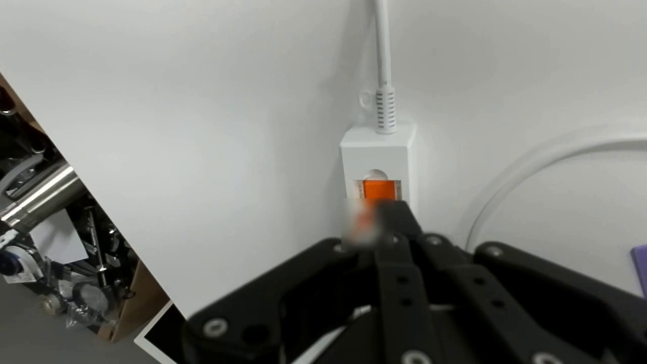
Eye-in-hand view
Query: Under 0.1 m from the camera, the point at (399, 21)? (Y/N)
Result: N
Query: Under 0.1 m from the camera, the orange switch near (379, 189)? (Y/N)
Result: N
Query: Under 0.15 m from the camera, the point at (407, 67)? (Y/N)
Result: N
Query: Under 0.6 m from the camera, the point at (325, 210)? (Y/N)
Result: Y
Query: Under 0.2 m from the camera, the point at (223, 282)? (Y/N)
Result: N
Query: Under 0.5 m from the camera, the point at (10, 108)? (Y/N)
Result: N
